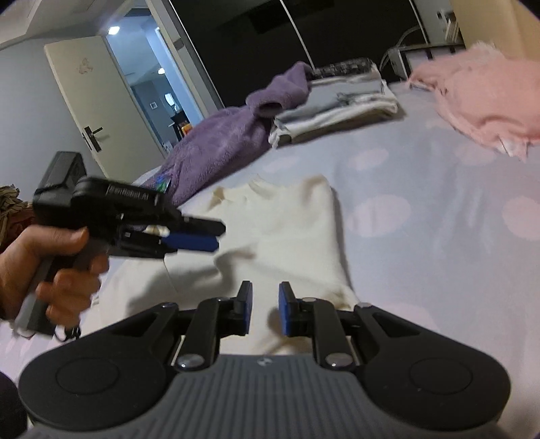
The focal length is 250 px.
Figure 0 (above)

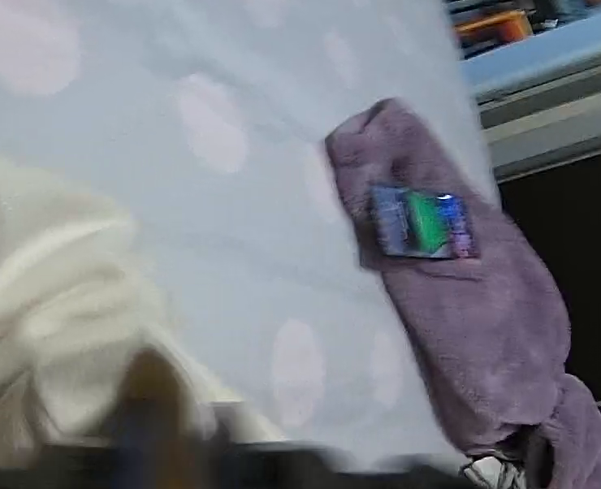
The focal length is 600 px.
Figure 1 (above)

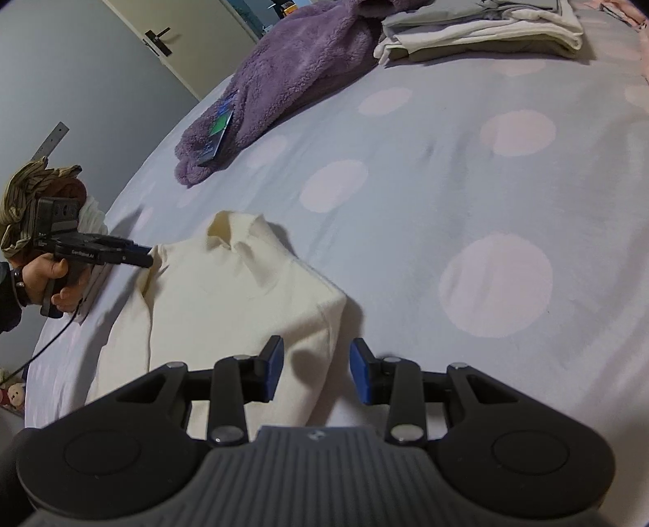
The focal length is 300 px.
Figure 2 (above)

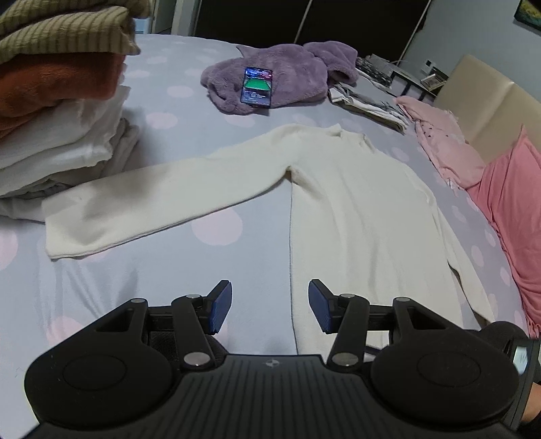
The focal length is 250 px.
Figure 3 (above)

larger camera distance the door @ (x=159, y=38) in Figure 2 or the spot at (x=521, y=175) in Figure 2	the door @ (x=159, y=38) in Figure 2
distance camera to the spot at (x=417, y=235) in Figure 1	0.6m
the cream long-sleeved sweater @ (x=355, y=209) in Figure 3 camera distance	0.4m
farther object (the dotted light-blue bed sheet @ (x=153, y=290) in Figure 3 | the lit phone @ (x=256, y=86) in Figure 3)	the lit phone
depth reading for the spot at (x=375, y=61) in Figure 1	0.7m
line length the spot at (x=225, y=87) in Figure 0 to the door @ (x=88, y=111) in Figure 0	1.2m
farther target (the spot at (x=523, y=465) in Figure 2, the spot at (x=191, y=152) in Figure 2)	the spot at (x=191, y=152) in Figure 2
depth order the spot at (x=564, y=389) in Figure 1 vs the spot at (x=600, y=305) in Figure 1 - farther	the spot at (x=600, y=305) in Figure 1
